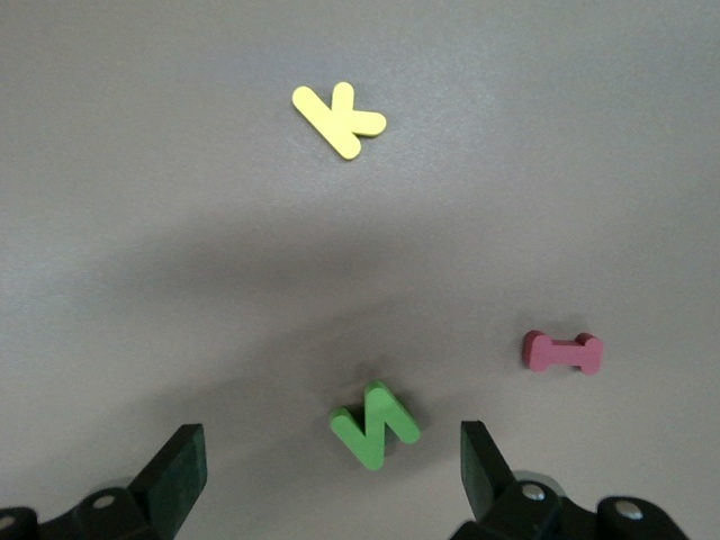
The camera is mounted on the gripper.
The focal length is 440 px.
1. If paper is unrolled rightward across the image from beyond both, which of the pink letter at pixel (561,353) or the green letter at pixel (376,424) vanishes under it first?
The green letter
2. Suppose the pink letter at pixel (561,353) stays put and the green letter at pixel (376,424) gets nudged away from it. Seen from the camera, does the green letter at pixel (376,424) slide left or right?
Left
